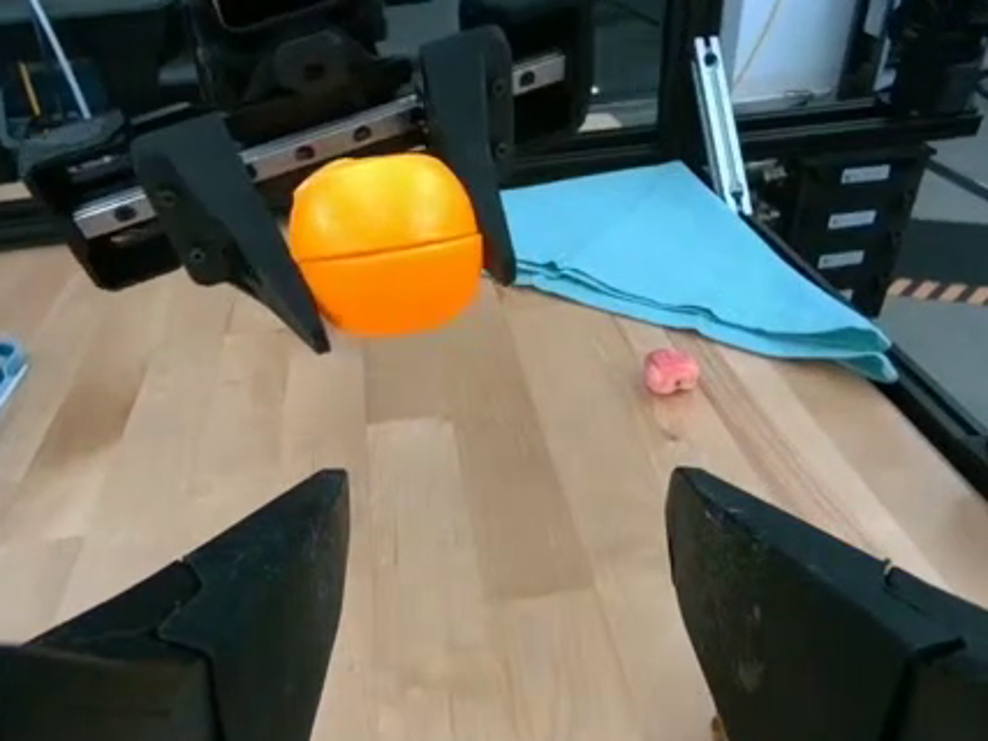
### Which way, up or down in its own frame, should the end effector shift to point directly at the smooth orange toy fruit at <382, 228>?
Up

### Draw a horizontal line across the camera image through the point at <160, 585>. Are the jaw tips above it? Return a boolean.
True

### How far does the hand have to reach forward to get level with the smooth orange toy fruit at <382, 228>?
About 96 millimetres

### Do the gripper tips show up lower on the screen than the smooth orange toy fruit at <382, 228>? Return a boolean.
True

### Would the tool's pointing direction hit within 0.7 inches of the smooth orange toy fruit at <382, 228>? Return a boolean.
False

